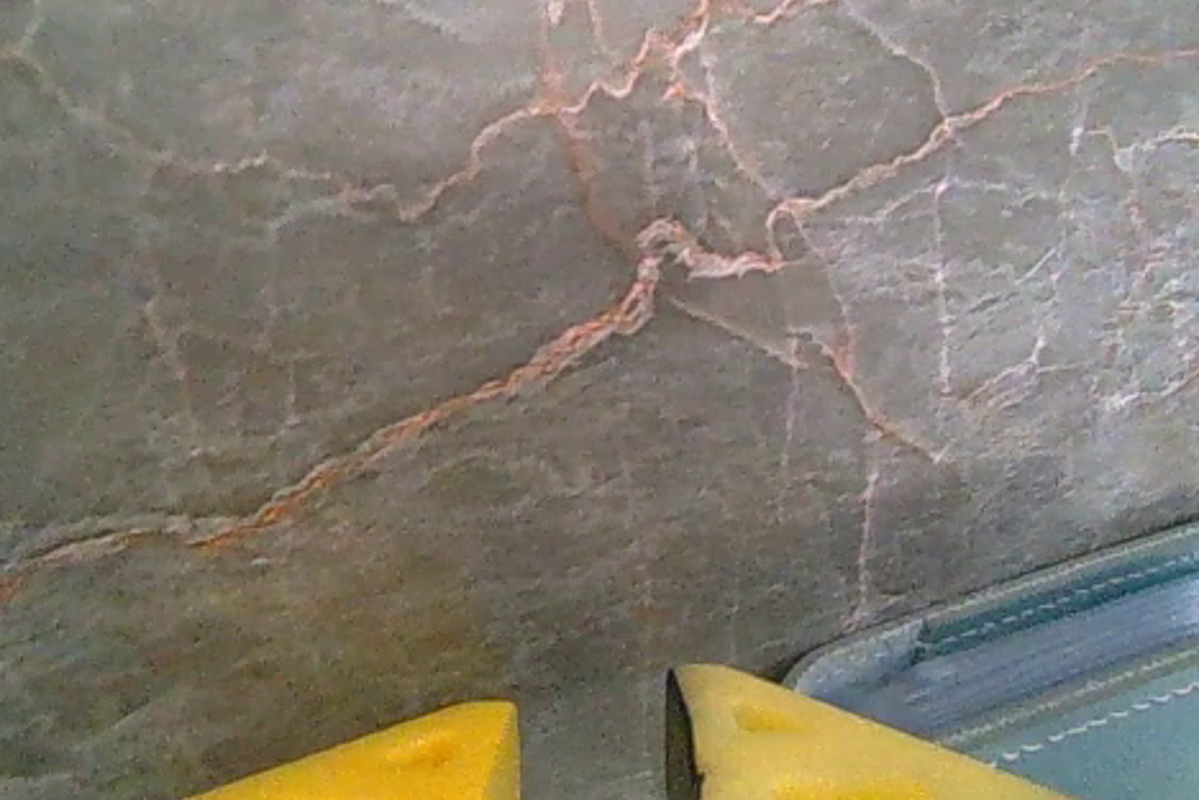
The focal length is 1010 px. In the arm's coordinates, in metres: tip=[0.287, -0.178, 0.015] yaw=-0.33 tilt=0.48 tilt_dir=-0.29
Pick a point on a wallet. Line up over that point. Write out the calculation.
Wallet: at (1123, 678)
Where the gripper would land: (572, 690)
Gap right in the picture ≈ 0.058 m
Gap up in the picture ≈ -0.010 m
Picture right, in the arm's axes = (cos(yaw), sin(yaw)) = (cos(-0.33), sin(-0.33)) = (0.946, -0.324)
Picture up, in the arm's axes = (-sin(yaw), cos(yaw)) = (0.324, 0.946)
Move = gap right × picture right + gap up × picture up = 0.058 × (0.946, -0.324) + (-0.010) × (0.324, 0.946) = (0.052, -0.028) m
New position = tip + move = (0.287, -0.178) + (0.052, -0.028) = (0.339, -0.206) m
Distance to move = √(0.052² + (-0.028)²) = 0.059 m
Lined up before moving (within 0.02 m)? 0.059 ≥ 0.02, so no
